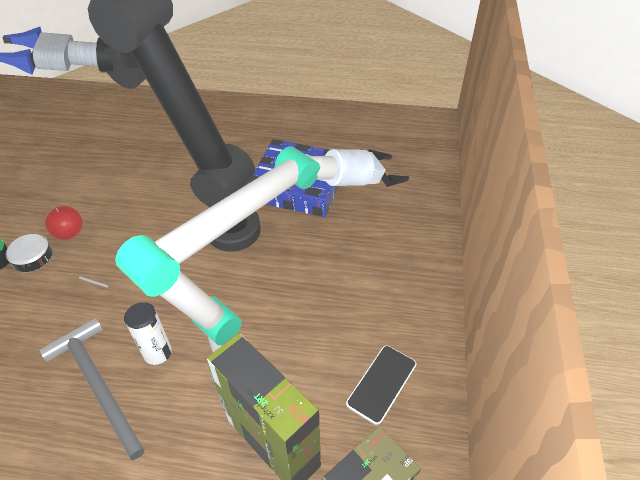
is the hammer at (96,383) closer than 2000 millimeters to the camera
yes

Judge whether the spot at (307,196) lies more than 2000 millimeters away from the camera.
no

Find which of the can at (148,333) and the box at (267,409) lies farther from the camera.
the can

